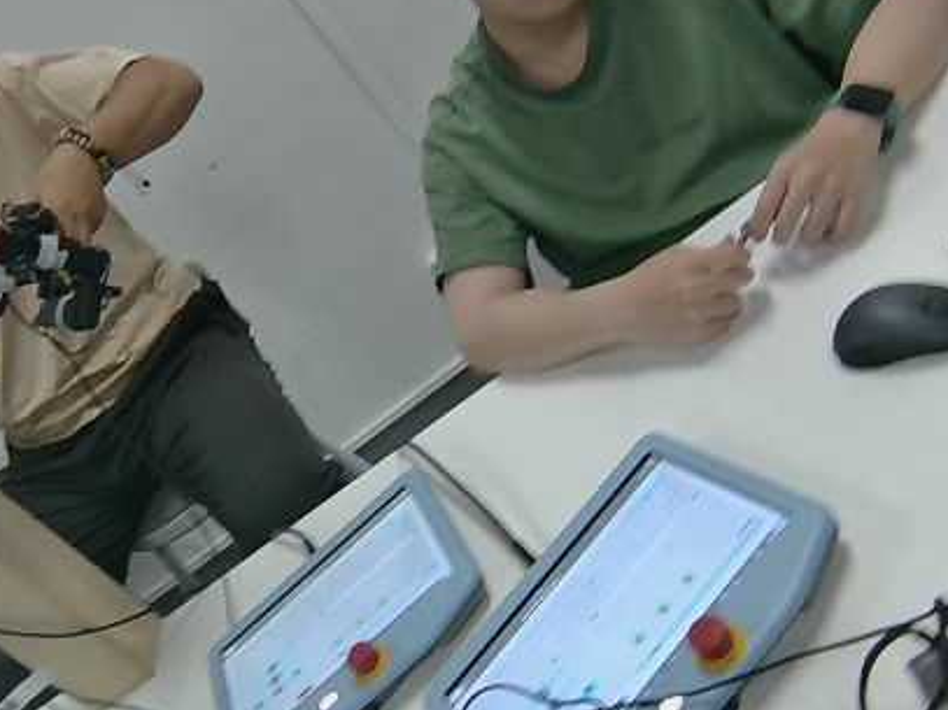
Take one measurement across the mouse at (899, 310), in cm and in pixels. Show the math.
Actual size ≈ 6.2 cm
Edge pixels: (893, 282), (910, 357)
Size in the image = √((910 - 893)² + (357 - 282)²) = 77 px
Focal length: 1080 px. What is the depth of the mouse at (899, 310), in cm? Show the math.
Distance = focal length · actual size / size in the image = 1080 · 6.2 / 77 = 87.0 cm
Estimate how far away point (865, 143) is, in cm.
96.0
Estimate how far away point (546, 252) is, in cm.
130.5
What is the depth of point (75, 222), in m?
1.280
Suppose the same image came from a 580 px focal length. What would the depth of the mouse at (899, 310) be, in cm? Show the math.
Distance = focal length · actual size / size in the image = 580 · 6.2 / 77 = 46.7 cm
